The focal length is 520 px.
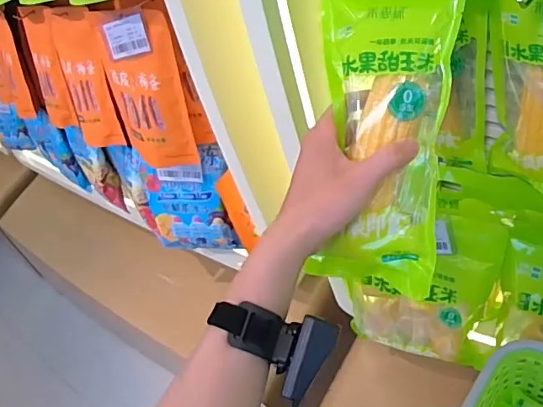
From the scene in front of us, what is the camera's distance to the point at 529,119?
1.567ft

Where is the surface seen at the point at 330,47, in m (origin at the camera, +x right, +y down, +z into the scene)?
(0.047, -0.137, 0.443)

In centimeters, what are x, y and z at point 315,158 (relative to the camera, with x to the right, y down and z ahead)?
(3.6, -3.7, 41.9)

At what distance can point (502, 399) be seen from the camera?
2.179 ft

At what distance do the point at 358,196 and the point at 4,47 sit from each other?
0.936 metres

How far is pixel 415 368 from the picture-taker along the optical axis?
0.857 m

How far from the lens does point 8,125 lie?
4.267ft

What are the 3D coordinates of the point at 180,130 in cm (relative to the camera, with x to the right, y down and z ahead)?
(-13.2, -10.0, 72.4)

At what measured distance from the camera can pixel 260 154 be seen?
0.668 m

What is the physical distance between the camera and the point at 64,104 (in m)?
0.914

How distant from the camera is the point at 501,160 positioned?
56.1 cm

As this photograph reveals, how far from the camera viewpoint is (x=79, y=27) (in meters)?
0.731

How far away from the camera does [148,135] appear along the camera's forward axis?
2.442 ft
